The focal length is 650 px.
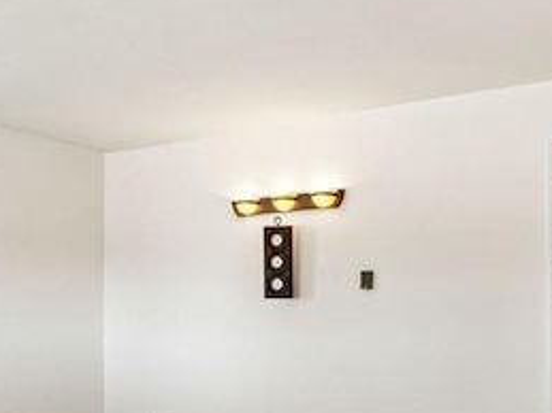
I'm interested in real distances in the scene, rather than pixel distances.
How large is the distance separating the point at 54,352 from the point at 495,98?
3.92 metres

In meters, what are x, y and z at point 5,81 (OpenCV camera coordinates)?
(-1.63, -0.72, 4.24)

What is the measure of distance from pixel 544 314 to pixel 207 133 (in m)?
2.92

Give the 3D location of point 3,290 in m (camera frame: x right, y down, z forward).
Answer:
(-2.07, 0.67, 5.08)

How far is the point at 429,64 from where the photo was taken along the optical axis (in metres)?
3.72

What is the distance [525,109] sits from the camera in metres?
3.97

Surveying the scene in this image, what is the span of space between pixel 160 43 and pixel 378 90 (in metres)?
1.37

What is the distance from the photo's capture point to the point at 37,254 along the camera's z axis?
5.37 meters

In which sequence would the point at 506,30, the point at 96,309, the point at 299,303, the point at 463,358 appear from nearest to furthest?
1. the point at 506,30
2. the point at 463,358
3. the point at 299,303
4. the point at 96,309

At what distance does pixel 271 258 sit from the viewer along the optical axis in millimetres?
4754

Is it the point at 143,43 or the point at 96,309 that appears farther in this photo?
the point at 96,309

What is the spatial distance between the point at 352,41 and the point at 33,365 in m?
3.60

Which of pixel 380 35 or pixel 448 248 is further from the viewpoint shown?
pixel 448 248

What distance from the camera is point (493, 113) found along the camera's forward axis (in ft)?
13.4

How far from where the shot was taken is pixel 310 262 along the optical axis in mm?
4699

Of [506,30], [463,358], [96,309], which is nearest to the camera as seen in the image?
[506,30]

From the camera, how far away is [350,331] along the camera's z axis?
14.5ft

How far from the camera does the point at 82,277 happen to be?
5706mm

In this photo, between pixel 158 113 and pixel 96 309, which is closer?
pixel 158 113

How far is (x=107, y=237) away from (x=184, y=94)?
2.07 metres

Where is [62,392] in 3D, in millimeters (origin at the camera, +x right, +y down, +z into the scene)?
(-1770, 1575, 5383)

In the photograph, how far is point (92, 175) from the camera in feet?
19.5

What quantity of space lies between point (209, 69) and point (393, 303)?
187 cm
